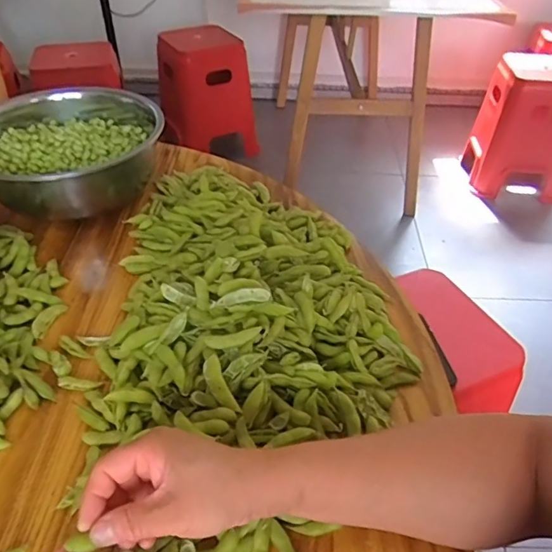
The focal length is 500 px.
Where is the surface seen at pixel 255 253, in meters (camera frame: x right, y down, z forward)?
(-0.022, -0.023, 0.553)

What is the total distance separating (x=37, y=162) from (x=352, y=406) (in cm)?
52.0

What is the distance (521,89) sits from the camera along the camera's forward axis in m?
2.333

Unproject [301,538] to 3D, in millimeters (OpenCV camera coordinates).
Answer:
(20, 202, 370)

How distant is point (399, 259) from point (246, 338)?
5.925ft

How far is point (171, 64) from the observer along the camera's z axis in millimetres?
2211

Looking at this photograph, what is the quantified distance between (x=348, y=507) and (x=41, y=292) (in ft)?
1.362

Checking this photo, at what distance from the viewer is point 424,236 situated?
7.086 ft

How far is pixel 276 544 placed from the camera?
0.365 m

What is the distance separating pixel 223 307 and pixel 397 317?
7.92 inches

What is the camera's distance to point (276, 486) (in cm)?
31.9

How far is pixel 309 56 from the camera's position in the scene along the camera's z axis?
5.804 feet

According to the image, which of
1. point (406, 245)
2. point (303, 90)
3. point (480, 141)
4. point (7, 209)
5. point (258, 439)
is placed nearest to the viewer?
point (258, 439)

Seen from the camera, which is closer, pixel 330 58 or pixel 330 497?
pixel 330 497

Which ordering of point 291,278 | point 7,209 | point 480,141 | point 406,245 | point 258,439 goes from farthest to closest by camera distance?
point 480,141
point 406,245
point 7,209
point 291,278
point 258,439

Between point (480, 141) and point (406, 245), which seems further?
point (480, 141)

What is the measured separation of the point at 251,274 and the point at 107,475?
10.27 inches

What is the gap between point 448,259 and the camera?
2.077 m

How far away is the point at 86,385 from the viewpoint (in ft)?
1.565

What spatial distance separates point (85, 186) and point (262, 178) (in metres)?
0.255

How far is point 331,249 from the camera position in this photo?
0.613m

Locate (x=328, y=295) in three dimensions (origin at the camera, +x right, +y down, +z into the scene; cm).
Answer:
(5.6, 2.2, 53.1)

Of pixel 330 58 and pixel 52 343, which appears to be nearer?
pixel 52 343
